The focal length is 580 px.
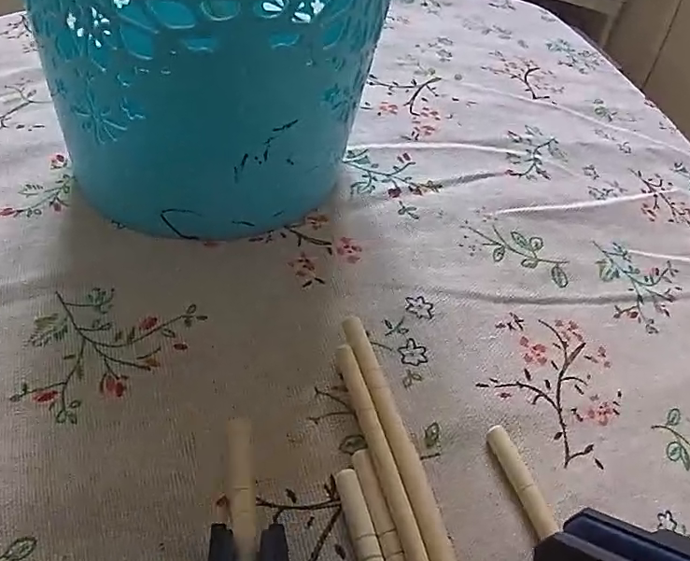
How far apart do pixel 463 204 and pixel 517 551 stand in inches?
5.21

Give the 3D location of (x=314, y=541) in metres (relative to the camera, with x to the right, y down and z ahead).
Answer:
(-0.006, 0.061, 0.126)

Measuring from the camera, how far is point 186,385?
148 mm

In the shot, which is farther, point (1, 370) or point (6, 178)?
point (6, 178)

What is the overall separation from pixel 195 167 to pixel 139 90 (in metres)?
0.030

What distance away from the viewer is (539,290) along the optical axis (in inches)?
7.87

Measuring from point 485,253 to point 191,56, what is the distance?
0.123m

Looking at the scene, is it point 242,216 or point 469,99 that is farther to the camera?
point 469,99

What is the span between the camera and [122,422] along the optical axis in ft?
0.446

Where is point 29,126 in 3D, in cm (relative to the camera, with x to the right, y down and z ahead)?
(-13.0, -7.2, 21.5)

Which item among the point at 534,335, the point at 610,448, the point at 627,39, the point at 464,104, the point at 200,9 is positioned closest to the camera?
the point at 200,9

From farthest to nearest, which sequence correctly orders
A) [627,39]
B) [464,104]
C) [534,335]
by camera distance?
[627,39] > [464,104] > [534,335]

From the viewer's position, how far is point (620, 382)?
0.588ft

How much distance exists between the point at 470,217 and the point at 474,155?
0.146 ft

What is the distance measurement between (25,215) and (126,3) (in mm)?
97

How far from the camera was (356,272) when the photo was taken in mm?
188

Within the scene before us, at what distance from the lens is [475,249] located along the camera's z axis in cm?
20.7

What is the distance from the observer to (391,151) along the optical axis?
0.240m

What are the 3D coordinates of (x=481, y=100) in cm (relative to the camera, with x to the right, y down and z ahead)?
(7.3, -9.5, 28.7)

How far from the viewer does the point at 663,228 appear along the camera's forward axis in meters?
0.248

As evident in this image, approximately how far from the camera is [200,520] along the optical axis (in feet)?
0.403

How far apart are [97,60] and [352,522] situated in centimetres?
13.5

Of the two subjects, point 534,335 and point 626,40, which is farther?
point 626,40
